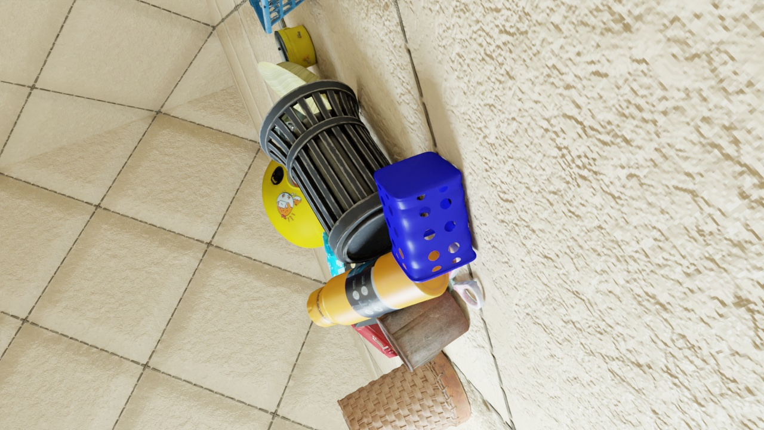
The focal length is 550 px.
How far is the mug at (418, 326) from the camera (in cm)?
79.7
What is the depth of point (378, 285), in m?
0.733
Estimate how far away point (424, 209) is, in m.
0.582
